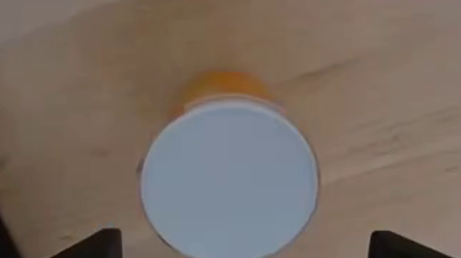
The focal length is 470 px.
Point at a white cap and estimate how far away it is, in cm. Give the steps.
Pixel: (229, 169)
Opposite edges: (141, 181), (318, 181)
Span in the image = 318 − 141 = 177 px
Physical span ≈ 4.2 cm
Depth = focal length × physical span / span in the image = 470 × 4.2 / 177 = 11.2 cm
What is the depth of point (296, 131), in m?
0.106
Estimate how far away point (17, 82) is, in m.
0.171
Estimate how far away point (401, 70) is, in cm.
16.9
